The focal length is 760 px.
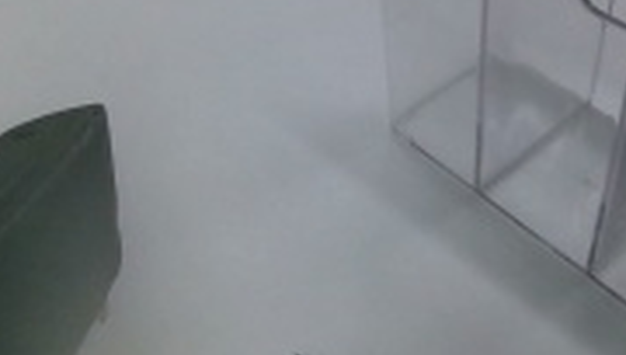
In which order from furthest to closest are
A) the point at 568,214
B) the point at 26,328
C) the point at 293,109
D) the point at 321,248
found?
the point at 293,109 > the point at 321,248 > the point at 568,214 > the point at 26,328

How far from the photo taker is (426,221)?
0.227 metres

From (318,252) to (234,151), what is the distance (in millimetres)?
52

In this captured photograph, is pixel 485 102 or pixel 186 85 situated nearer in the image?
pixel 485 102

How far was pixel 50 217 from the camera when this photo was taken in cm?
7.1

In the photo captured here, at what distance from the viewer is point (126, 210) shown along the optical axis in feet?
0.804

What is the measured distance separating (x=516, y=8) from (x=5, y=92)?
0.204m

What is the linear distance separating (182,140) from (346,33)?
7.8 centimetres

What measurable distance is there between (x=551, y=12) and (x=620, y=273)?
74 mm

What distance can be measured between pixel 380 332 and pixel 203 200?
0.241 feet

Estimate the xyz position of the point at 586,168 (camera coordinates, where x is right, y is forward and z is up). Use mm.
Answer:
(67, 180, 2)

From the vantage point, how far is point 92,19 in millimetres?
319

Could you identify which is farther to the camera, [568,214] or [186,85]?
[186,85]

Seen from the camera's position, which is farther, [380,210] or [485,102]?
[380,210]

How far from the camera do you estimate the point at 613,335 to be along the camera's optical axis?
0.195m

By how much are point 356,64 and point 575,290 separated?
0.118 metres

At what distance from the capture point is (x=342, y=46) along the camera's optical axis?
287 millimetres

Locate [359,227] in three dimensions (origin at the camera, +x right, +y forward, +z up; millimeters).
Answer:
(15, 229, -15)

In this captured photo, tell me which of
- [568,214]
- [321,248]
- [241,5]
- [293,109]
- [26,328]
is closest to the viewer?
[26,328]

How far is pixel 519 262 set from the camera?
0.214 metres

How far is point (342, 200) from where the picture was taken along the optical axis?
23.7 cm

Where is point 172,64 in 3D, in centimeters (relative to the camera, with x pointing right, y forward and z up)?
(-5.3, 29.1, 4.4)

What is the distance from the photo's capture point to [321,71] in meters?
0.279
